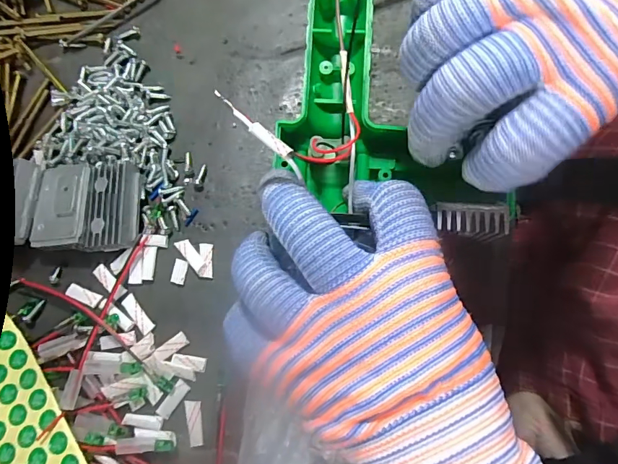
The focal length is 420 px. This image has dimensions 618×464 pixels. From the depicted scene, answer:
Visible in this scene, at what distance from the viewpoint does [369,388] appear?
0.148 m

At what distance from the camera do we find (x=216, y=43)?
261 millimetres

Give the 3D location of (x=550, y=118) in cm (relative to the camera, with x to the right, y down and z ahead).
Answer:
(8.0, -3.7, 13.8)

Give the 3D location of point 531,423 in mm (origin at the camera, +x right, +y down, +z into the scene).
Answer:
(170, 146, 319)

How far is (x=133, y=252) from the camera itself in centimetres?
22.8

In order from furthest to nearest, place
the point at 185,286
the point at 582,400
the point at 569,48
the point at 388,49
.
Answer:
the point at 582,400
the point at 388,49
the point at 185,286
the point at 569,48

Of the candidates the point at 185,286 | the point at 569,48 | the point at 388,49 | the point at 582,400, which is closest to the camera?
the point at 569,48

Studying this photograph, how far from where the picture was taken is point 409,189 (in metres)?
0.169

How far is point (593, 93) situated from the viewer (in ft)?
0.447

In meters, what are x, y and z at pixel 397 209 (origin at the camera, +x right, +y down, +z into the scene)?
(0.035, -0.009, 0.165)

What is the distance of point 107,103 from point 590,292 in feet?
1.042

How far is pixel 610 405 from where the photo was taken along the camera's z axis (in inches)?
10.14

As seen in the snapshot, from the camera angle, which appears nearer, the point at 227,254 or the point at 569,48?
the point at 569,48

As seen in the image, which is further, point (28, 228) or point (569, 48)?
point (28, 228)

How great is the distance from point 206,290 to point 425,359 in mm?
123

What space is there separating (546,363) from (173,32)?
13.44 inches

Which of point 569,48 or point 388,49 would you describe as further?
point 388,49

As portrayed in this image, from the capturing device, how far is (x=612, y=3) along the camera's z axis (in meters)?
0.133

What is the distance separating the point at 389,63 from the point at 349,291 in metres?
0.159

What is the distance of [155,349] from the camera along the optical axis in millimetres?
215

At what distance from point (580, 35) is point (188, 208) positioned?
0.626 feet

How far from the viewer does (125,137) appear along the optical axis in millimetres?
243

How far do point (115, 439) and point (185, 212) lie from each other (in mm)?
118
